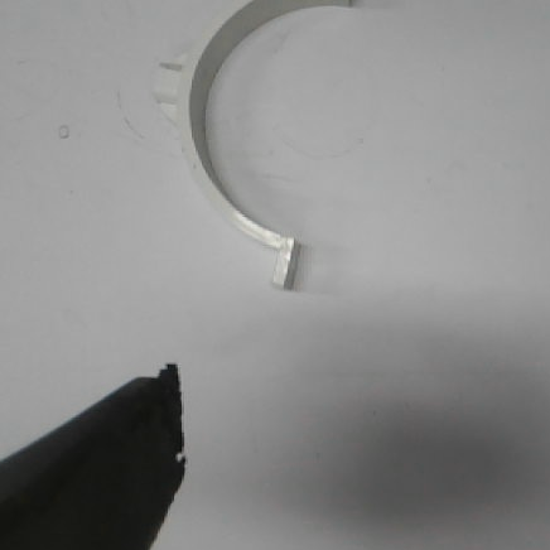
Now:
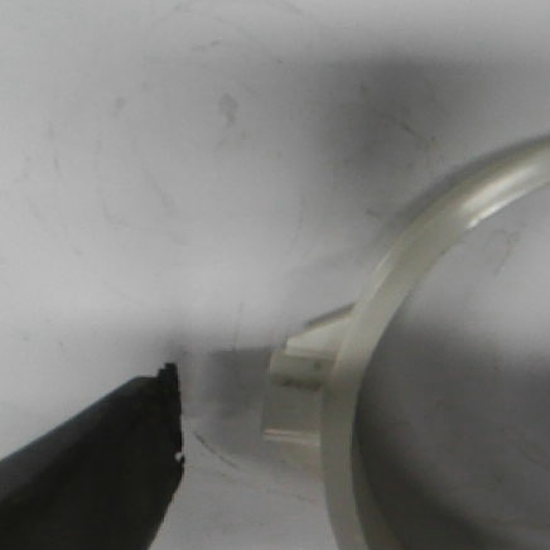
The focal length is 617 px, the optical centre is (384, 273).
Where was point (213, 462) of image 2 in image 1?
[130, 134]
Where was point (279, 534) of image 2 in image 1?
[158, 174]
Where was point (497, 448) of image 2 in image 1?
[270, 137]
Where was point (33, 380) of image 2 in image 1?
[50, 88]
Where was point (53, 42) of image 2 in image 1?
out of view
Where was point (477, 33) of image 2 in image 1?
out of view
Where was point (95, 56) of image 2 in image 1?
out of view
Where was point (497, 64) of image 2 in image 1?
out of view
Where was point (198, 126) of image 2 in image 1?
out of view
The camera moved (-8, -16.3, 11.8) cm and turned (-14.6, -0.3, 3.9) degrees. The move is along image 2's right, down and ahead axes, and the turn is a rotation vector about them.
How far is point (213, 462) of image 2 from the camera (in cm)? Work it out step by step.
Match in image 1: (130, 134)
Lens distortion: small
Without the rotation = (130, 134) rotated by (14.6, 0.3, -3.9) degrees = (95, -25)
Parallax in y = -25 - 462 = -487 px
Pixels from centre = -25 - 273 = -298 px
Depth = (focal length · move down - pixels from centre · move ahead) / parallax = (617 · (-16.3) - (-298) · 11.8) / (-487) = (-10057.1 - (-3516.4)) / (-487) = -6540.7 / (-487) = 13.4 cm
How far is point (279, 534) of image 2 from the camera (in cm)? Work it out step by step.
Match in image 1: (158, 174)
Lens distortion: small
Without the rotation = (158, 174) rotated by (14.6, 0.3, -3.9) degrees = (133, 20)
Parallax in y = 20 - 534 = -514 px
Pixels from centre = 20 - 273 = -253 px
Depth = (focal length · move down - pixels from centre · move ahead) / parallax = (617 · (-16.3) - (-253) · 11.8) / (-514) = (-10057.1 - (-2985.4)) / (-514) = -7071.7 / (-514) = 13.8 cm
